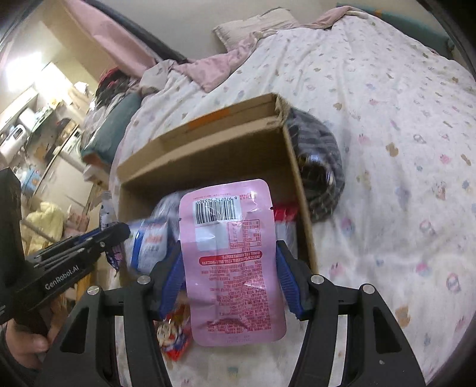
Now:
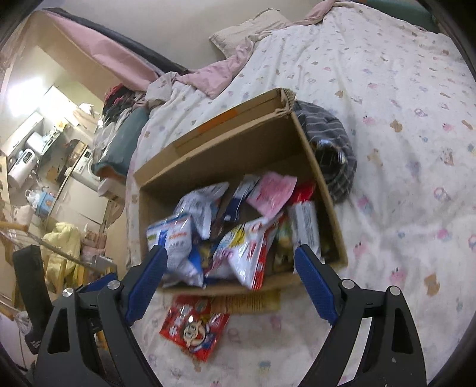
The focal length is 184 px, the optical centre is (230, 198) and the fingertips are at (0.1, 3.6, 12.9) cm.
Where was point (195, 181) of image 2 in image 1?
[177, 182]
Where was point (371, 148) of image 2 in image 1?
[362, 169]
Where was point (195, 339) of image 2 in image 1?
[168, 339]
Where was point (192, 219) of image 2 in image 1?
[169, 224]
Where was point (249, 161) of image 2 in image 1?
[234, 168]
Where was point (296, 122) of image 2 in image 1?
[286, 136]
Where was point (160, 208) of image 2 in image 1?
[140, 205]
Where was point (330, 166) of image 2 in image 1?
[317, 182]
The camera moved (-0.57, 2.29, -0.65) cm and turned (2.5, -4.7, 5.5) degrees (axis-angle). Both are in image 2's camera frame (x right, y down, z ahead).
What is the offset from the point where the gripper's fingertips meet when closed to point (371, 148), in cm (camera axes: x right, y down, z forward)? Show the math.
Match in image 1: (362, 169)
Lens distortion: too large to triangulate
Depth by eye ≈ 21.5 cm
Right of the camera ≈ 21.9 cm
Down from the camera ≈ -7.7 cm
Offset = (right, down, depth) - fingertips = (21.9, -7.7, 21.5) - (0.1, 3.6, 12.9) = (21.8, -11.3, 8.6) cm
Between the fingers? no
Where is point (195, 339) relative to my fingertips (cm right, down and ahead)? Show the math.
Match in image 1: (168, 339)
Lens distortion: too large to triangulate
Depth by eye ≈ 21.6 cm
Right of the camera ≈ -5.3 cm
Down from the camera ≈ 21.5 cm
Offset = (right, down, depth) - fingertips = (-5.3, 21.5, 21.6) - (0.1, 3.6, 12.9) = (-5.4, 17.9, 8.7) cm
Between the fingers? no
